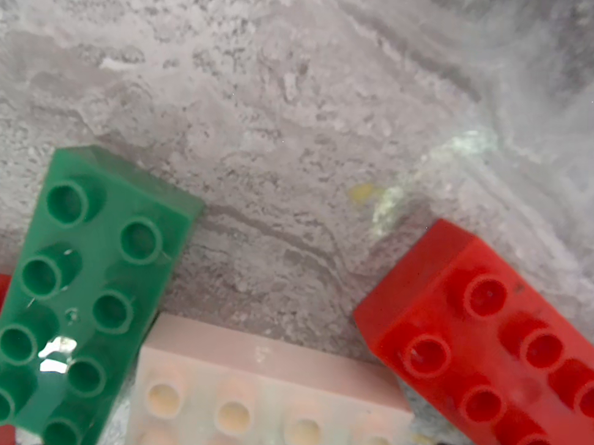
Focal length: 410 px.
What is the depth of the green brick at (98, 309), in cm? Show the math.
Real size ≈ 3.0 cm
Endpoints: (14, 272), (147, 331)
Size in the image = √((147 − 14)² + (331 − 272)²) = 145 px
Depth = focal length × real size / size in the image = 410 × 3.0 / 145 = 8.5 cm
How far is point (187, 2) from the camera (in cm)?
9.5
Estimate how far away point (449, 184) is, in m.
0.10
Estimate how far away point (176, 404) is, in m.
0.09
